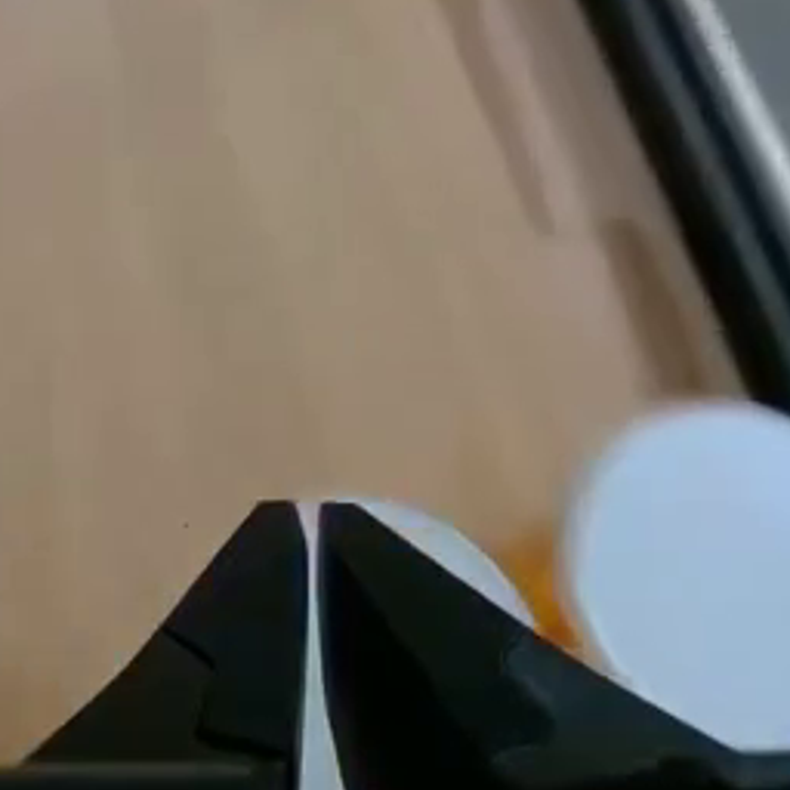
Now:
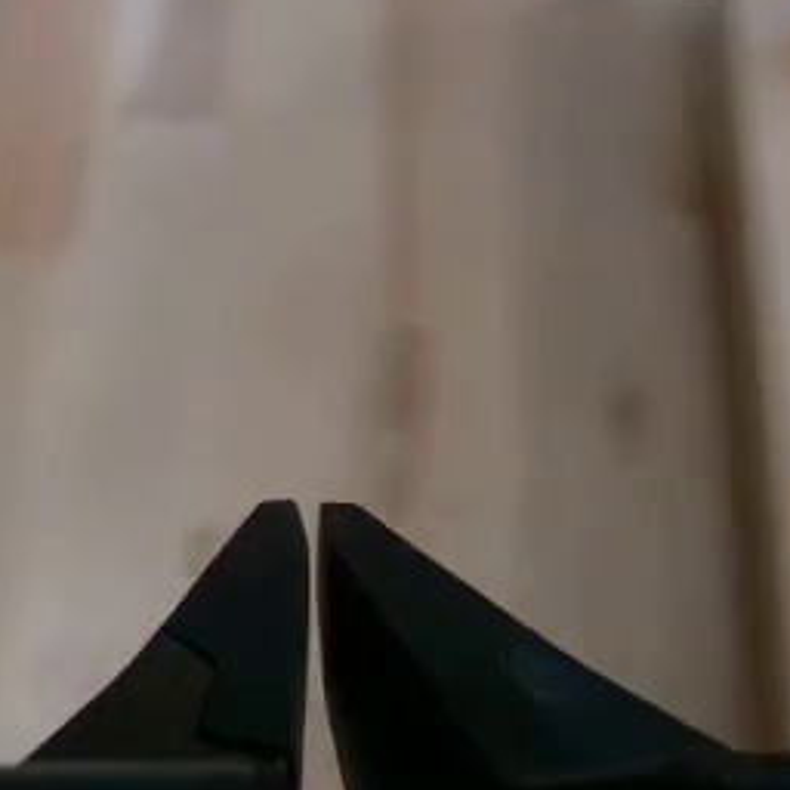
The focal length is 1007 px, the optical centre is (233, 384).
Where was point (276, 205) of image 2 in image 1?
out of view
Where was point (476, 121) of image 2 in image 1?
out of view
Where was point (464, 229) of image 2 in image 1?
out of view
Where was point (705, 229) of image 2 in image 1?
out of view
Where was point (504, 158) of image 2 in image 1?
out of view
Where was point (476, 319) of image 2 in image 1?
out of view
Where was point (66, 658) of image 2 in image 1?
out of view
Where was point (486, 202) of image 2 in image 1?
out of view
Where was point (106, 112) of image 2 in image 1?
out of view
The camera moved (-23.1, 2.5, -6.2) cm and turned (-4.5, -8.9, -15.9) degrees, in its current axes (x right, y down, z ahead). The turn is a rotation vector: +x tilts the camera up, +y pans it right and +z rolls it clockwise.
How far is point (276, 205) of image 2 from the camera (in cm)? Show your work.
Match in image 1: out of view, so can't triangulate
Estimated depth ≈ 31.7 cm
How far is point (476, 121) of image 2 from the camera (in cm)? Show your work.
Match in image 1: out of view, so can't triangulate
Estimated depth ≈ 32.6 cm
